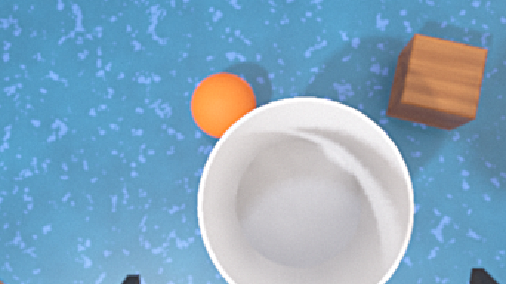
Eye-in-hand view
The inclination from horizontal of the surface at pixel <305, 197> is 0°.
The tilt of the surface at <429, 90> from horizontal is 0°.
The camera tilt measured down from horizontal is 81°.
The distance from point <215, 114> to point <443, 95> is 14.0 centimeters.
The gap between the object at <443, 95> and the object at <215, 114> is 9.0 centimeters.
